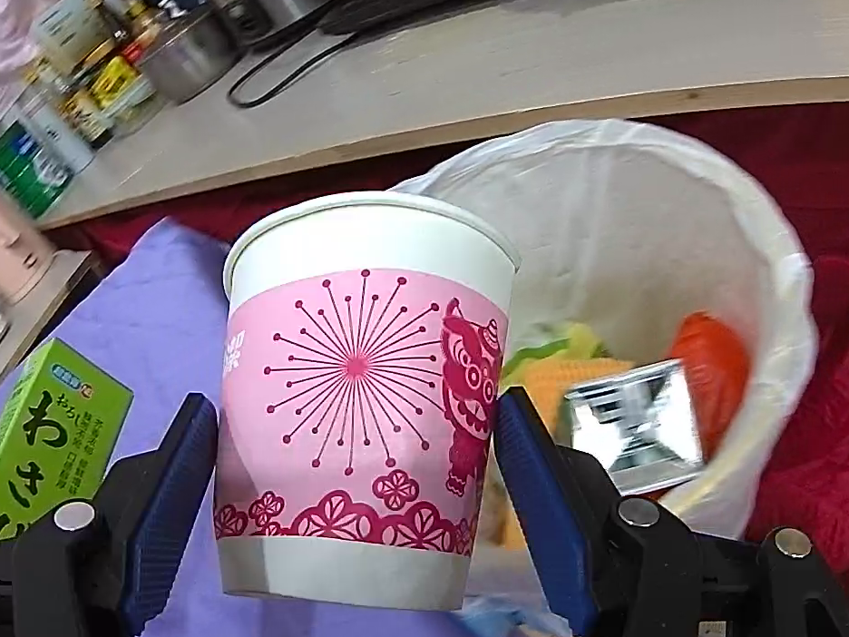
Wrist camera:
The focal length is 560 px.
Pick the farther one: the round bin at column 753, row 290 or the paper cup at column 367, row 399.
the round bin
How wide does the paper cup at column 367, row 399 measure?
approximately 5.8 centimetres
